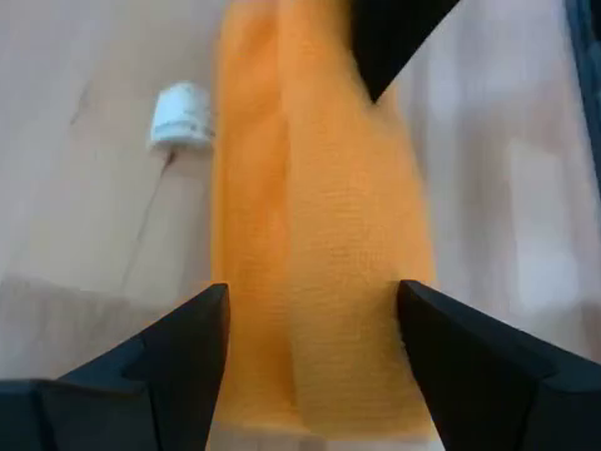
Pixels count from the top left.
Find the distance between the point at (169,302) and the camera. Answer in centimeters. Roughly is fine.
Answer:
Roughly 12 centimeters from the viewpoint.
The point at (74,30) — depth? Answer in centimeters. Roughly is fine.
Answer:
Depth: 14 centimeters.
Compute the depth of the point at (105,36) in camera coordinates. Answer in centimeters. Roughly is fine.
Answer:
I'd estimate 14 centimeters.
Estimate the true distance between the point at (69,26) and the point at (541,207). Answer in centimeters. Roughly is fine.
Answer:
22 centimeters
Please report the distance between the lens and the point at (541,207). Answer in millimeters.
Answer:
The camera is 202 millimeters from the point at (541,207).
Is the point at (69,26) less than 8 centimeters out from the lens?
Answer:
No.
